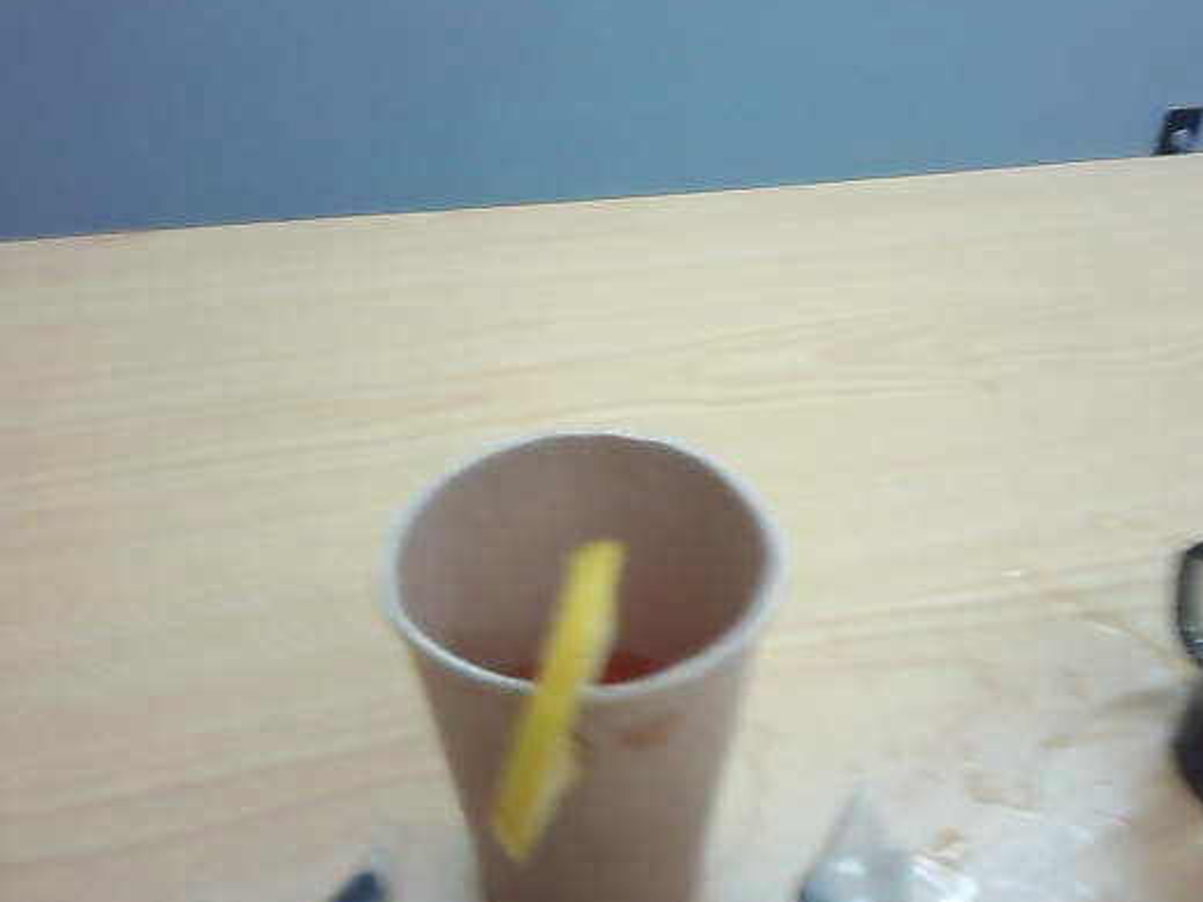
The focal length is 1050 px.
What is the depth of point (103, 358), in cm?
41.9
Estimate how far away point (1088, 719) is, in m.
0.292
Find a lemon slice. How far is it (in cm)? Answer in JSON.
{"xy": [541, 768], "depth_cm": 14.1}
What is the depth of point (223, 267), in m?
0.489
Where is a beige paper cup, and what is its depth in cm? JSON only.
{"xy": [478, 543], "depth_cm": 22.0}
